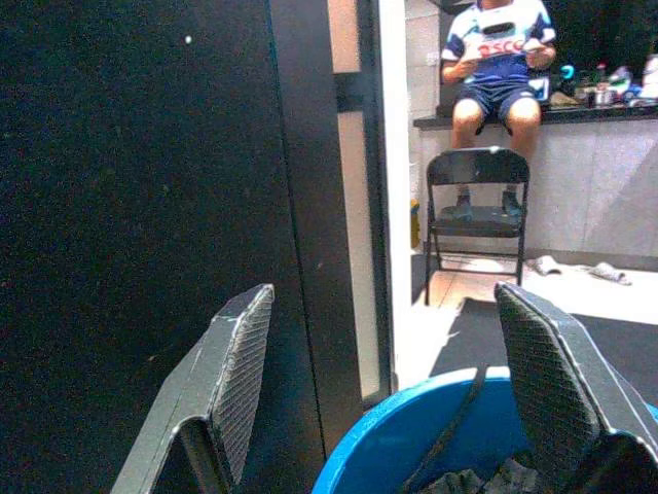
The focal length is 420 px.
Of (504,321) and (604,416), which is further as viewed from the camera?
(504,321)

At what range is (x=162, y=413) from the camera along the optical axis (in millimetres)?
68

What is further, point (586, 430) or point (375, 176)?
point (375, 176)

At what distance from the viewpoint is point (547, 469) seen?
78 mm

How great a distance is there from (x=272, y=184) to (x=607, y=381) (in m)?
0.276

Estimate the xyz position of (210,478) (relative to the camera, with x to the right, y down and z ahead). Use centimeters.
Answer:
(-2.2, 4.3, 7.6)

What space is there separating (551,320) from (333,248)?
1.042 ft

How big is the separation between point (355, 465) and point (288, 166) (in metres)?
0.230

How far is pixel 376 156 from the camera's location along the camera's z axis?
3.534 ft

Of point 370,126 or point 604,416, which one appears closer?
point 604,416

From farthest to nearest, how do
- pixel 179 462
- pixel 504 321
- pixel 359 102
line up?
pixel 359 102 > pixel 504 321 > pixel 179 462

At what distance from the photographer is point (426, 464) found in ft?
1.162

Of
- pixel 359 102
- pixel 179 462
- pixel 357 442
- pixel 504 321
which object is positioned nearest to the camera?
pixel 179 462

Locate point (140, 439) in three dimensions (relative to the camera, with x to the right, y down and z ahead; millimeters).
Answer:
(-30, 31, 66)

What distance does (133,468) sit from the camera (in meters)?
0.062

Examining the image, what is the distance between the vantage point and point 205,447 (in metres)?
0.070

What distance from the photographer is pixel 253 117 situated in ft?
0.976

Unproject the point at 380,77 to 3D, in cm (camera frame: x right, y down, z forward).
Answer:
(11.9, -41.3, 103.1)

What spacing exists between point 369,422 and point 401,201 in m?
0.963

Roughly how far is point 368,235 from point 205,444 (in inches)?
41.05

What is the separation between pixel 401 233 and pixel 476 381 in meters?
0.919

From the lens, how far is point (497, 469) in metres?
0.359

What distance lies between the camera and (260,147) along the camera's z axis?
306 millimetres
